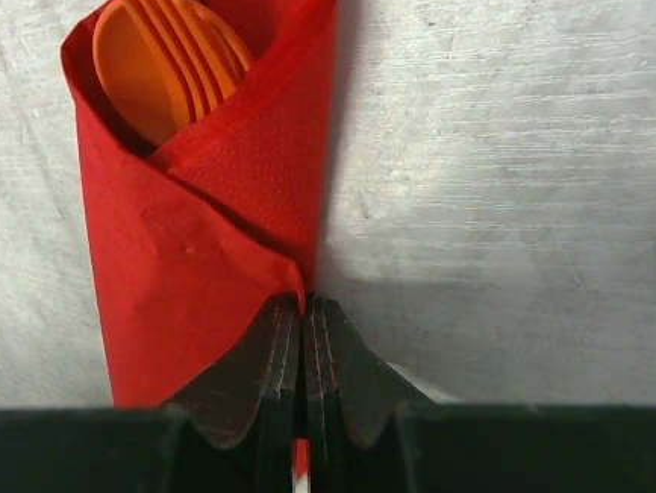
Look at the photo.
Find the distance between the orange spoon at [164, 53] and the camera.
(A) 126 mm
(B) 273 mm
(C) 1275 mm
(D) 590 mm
A
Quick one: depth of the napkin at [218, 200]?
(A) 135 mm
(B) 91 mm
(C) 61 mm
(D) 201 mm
A
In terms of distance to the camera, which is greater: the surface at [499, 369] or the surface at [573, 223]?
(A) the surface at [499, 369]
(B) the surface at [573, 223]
A
